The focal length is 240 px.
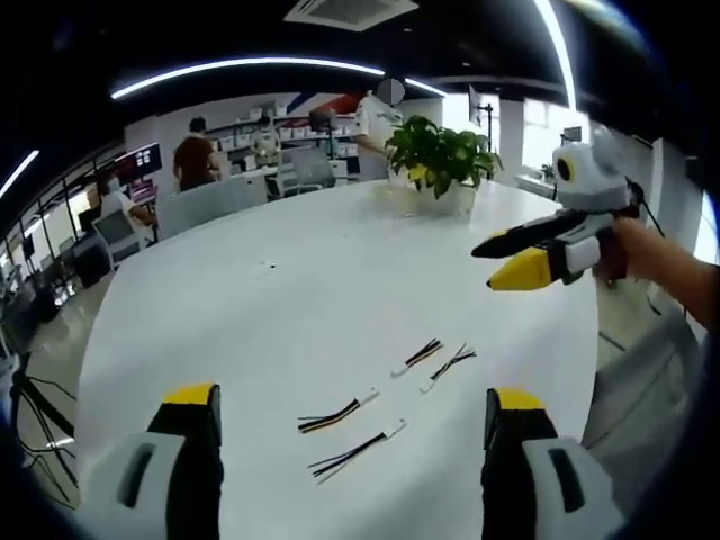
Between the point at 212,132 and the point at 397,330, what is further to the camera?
the point at 212,132

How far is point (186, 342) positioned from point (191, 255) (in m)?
0.38

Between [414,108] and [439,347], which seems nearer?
[439,347]

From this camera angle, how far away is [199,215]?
2.647ft

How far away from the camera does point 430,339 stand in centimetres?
29.5

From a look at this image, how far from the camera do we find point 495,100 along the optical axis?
372.3 centimetres

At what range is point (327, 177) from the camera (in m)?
2.19

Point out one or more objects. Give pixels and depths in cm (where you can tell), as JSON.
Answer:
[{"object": "potted plant", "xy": [441, 160], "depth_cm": 61.2}, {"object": "red-black cable", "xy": [416, 358]}, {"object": "striped cable", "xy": [335, 412]}, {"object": "large white desk", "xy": [304, 294], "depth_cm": 39.0}, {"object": "thin cable", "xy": [449, 367]}, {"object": "dark cable", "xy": [353, 450]}]

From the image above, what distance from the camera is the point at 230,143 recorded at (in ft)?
13.53

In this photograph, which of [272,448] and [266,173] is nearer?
[272,448]

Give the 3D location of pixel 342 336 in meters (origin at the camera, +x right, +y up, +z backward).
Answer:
(-0.020, -0.075, -0.307)

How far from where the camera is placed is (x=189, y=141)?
62.60 inches

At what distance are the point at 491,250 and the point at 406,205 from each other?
0.55 meters

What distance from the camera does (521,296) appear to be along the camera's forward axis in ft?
1.18

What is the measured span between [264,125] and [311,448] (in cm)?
613.7

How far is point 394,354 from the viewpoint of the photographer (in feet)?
0.91

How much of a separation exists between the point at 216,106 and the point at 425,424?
619.4 centimetres

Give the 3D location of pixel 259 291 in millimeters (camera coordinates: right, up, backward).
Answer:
(-176, -22, -400)
